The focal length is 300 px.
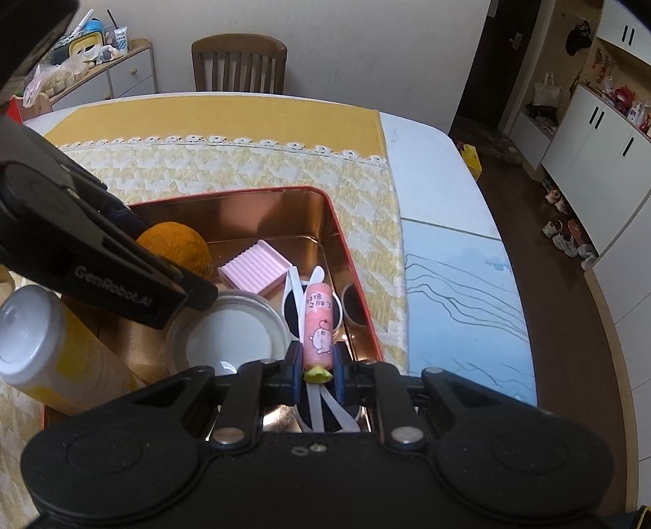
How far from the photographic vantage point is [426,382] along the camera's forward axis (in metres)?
0.085

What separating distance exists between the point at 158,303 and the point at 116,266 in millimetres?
27

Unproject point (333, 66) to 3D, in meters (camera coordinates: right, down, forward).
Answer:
(0.051, -0.794, 0.941)

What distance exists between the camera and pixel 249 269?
22.2 centimetres

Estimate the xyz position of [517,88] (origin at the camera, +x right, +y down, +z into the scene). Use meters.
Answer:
(1.814, -1.739, 1.919)

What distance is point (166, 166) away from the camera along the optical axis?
0.315m

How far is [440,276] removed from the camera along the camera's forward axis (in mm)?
260

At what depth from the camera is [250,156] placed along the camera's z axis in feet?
1.099

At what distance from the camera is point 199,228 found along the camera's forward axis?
0.220 meters

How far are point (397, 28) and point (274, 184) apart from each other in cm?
97.9

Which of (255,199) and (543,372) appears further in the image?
(543,372)

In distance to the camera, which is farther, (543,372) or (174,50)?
(543,372)

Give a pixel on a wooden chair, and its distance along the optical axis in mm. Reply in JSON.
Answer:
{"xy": [239, 65], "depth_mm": 916}

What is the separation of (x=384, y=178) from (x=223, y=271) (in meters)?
0.216

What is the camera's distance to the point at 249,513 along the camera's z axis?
36mm

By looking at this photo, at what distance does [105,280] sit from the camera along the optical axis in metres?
0.080

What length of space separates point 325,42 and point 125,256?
1149mm

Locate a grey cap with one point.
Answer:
(49, 346)

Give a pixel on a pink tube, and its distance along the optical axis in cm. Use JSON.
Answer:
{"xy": [319, 325], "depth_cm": 14.7}

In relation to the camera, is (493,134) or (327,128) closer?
(327,128)
